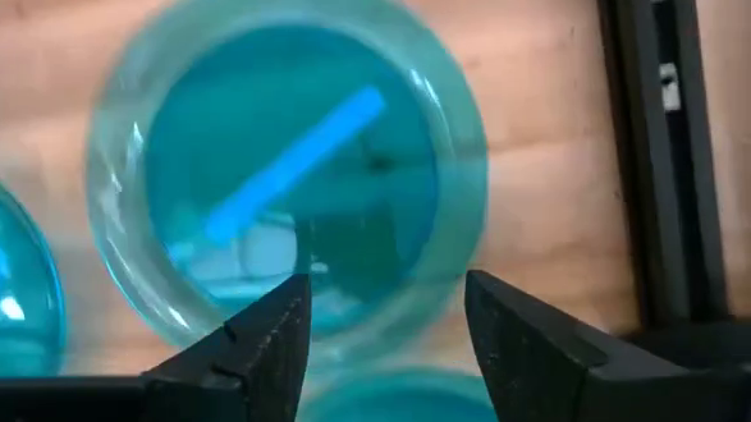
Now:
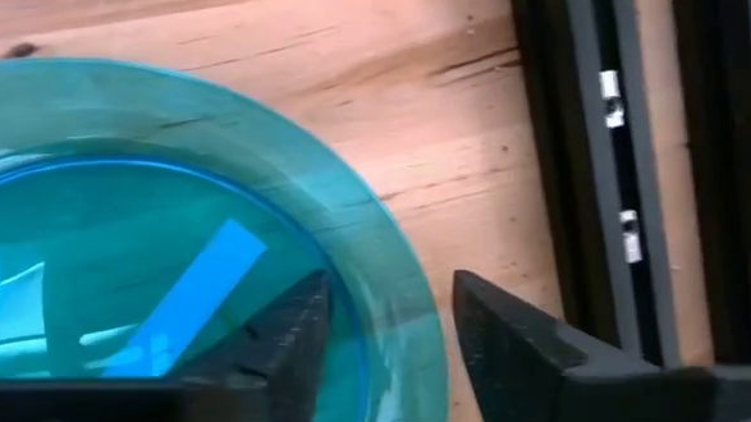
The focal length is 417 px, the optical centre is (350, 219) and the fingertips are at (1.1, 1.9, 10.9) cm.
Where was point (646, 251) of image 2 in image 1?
[684, 102]
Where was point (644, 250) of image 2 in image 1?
[682, 101]
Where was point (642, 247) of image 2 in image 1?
[681, 98]
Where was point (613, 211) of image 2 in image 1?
[651, 67]
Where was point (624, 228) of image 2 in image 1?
[663, 83]
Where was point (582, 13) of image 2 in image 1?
out of view
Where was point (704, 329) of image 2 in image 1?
out of view
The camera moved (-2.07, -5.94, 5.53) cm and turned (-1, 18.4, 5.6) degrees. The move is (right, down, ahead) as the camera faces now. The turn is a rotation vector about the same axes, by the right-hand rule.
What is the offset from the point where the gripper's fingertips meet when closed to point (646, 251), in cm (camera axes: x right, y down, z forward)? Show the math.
Same point in image 1: (684, 102)
Lens distortion: small
Without the rotation = (684, 102) rotated by (1, -18.4, -5.6) degrees = (495, 93)
Shift in y = 93 - 251 = -158 px
Pixels from centre = 93 - 219 = -126 px
Depth = (focal length * move down - pixels from centre * move ahead) / shift = (417 * (-5.94) - (-126) * 5.53) / (-158) = (-2476.98 - (-696.78)) / (-158) = -1780.2 / (-158) = 11.3 cm
Right of the camera = (x - centre x) * depth / focal length = (646 - 350) * 11.3 / 417 = 8.0 cm
Down from the camera = (y - centre y) * depth / focal length = (251 - 219) * 11.3 / 417 = 0.9 cm
Offset = (right, down, depth) - fingertips = (8.0, 0.9, 11.3) - (1.1, 1.9, 10.9) = (6.9, -1.0, 0.4) cm
Between the fingers? no
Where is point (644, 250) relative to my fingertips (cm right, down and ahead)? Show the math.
Same point in image 1: (682, 101)
Lens distortion: small
Without the rotation = (682, 101) rotated by (1, -18.4, -5.6) degrees = (493, 92)
Shift in y = 92 - 250 = -158 px
Pixels from centre = 92 - 219 = -127 px
Depth = (focal length * move down - pixels from centre * move ahead) / shift = (417 * (-5.94) - (-127) * 5.53) / (-158) = (-2476.98 - (-702.31)) / (-158) = -1774.67 / (-158) = 11.2 cm
Right of the camera = (x - centre x) * depth / focal length = (644 - 350) * 11.2 / 417 = 7.9 cm
Down from the camera = (y - centre y) * depth / focal length = (250 - 219) * 11.2 / 417 = 0.8 cm
Offset = (right, down, depth) - fingertips = (7.9, 0.8, 11.2) - (1.1, 1.9, 10.9) = (6.8, -1.1, 0.3) cm
Between the fingers? no
